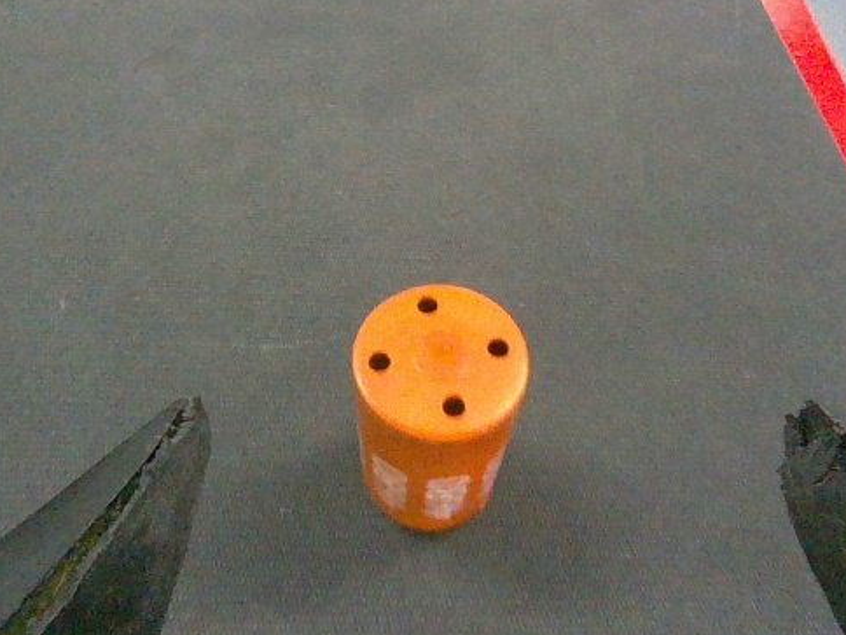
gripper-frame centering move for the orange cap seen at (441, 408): left: 0.2 inches; down: 1.8 inches
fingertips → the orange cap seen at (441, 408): 2.8 inches
